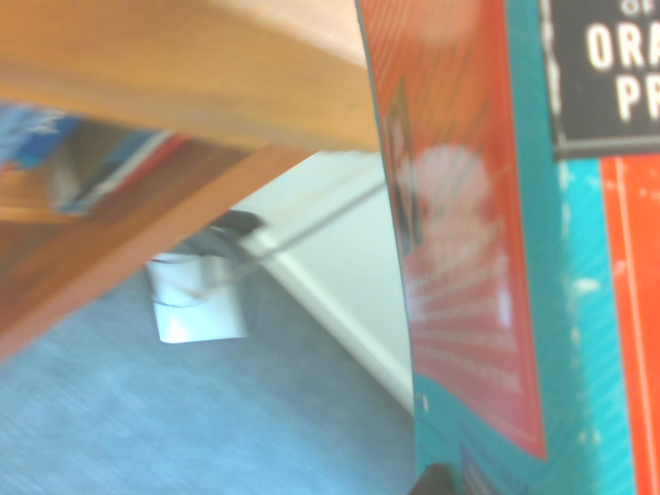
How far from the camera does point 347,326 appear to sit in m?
2.302

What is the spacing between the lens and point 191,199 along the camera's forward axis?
38.4 cm
